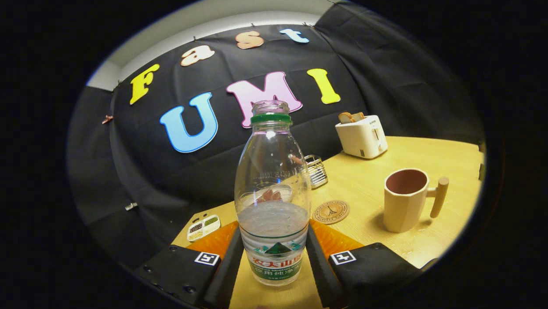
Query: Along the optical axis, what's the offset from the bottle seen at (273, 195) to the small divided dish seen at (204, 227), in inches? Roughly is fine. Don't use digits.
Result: twelve inches
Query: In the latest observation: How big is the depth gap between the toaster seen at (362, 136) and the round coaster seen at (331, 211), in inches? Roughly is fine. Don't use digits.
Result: seven inches
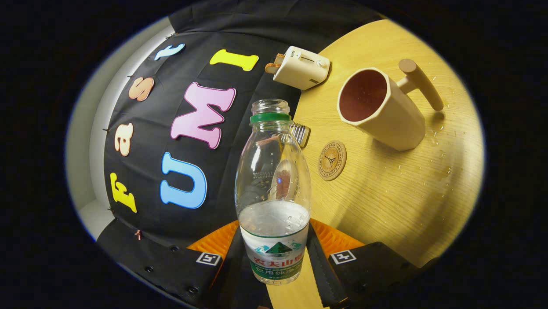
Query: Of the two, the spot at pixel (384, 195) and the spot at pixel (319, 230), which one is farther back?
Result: the spot at pixel (384, 195)
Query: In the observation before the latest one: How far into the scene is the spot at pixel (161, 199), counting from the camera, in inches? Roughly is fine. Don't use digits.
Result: twenty-three inches
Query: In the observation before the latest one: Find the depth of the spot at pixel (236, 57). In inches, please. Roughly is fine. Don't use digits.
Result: twenty-six inches
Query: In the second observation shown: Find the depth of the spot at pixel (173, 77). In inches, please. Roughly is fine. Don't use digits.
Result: twenty-three inches
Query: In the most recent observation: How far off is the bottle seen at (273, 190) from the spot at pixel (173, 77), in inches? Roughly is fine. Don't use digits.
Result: thirty-seven inches
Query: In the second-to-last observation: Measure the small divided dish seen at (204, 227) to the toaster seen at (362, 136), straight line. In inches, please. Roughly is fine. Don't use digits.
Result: twenty-seven inches
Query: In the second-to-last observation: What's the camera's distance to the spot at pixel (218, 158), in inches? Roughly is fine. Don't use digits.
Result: twenty-six inches
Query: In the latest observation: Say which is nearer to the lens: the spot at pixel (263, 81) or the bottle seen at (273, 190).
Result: the bottle seen at (273, 190)
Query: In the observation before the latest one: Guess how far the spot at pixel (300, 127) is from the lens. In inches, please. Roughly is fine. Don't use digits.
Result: twenty-nine inches
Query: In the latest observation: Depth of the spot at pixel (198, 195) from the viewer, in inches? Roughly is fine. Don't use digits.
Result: twenty-five inches
